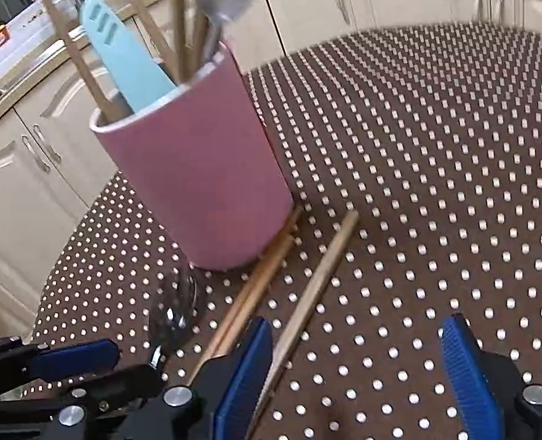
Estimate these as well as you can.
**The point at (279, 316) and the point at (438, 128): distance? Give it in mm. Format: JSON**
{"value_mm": 162}

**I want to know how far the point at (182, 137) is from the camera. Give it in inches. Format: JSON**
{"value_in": 6.5}

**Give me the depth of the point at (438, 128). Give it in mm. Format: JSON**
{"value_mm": 235}

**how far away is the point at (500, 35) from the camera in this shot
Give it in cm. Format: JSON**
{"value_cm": 30.0}

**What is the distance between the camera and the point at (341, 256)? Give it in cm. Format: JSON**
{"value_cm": 19.6}

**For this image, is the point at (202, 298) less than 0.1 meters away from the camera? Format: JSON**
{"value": false}

